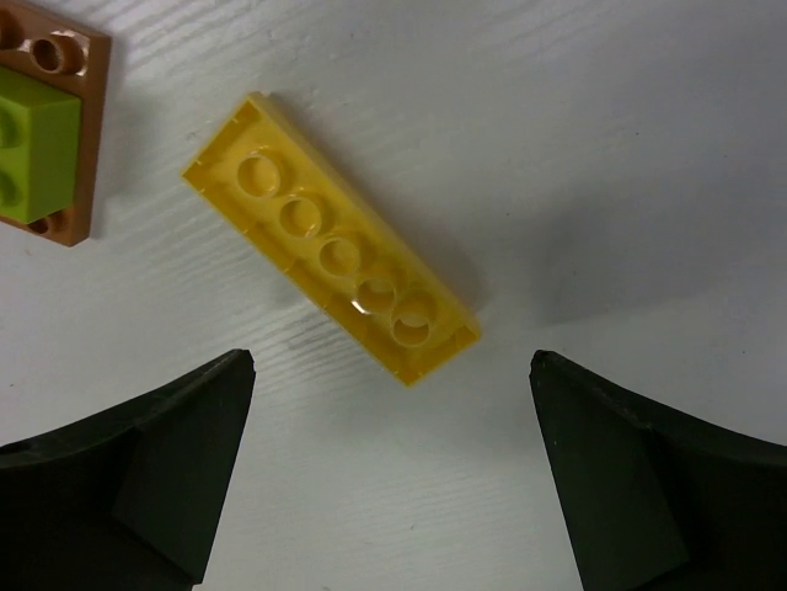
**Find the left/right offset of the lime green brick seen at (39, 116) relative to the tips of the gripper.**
Roughly 3in left.

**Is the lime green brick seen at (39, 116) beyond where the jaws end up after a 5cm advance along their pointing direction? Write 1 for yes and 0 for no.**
0

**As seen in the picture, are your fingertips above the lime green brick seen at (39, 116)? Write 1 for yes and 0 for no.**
0.

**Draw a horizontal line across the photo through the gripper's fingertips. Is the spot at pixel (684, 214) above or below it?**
The spot at pixel (684, 214) appears above the gripper's fingertips in the photo.

